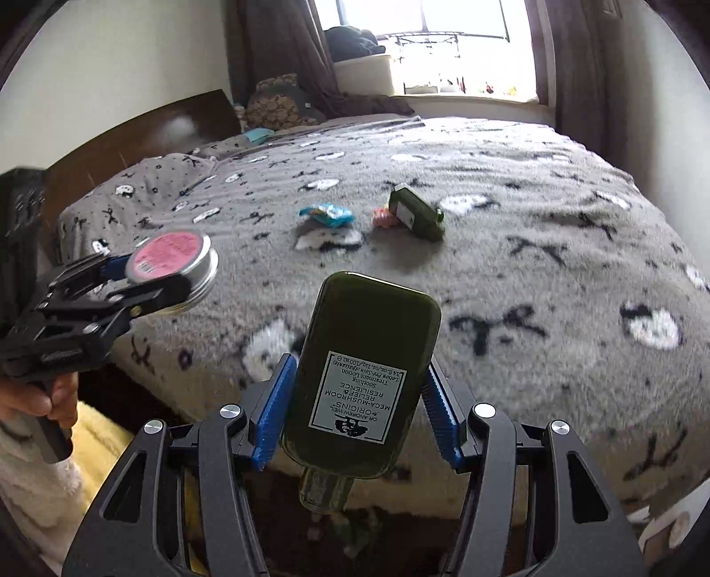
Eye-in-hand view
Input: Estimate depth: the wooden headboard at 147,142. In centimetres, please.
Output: Its depth is about 97.4 centimetres.
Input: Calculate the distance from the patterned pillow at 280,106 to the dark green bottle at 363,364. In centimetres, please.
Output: About 190.1 centimetres.
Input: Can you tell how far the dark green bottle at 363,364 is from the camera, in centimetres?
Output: Somewhere near 9.5 centimetres.
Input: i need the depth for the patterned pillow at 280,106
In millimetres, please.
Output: It's 1450 millimetres away.
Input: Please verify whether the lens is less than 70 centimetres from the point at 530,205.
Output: Yes
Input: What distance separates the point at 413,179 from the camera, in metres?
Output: The point at 413,179 sits about 0.476 metres away.
